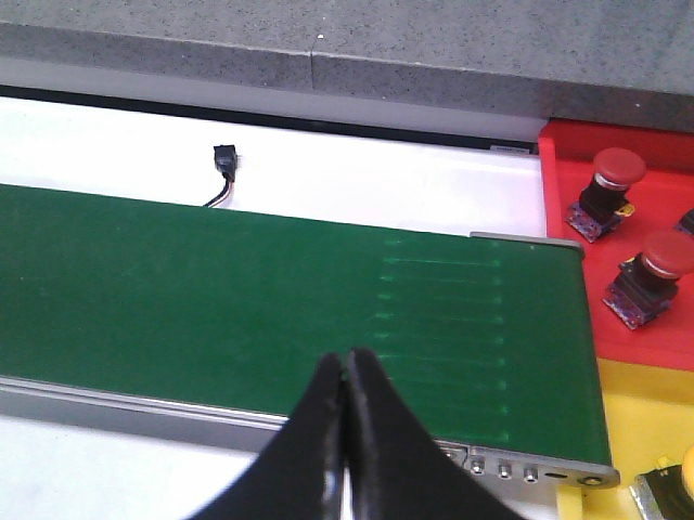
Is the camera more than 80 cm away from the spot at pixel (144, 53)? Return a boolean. False
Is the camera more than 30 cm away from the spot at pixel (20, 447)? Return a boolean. True
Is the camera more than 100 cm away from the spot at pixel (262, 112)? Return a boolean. False
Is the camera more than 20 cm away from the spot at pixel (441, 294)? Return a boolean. True
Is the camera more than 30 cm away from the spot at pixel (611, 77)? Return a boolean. True
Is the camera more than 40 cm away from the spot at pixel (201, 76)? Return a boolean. True
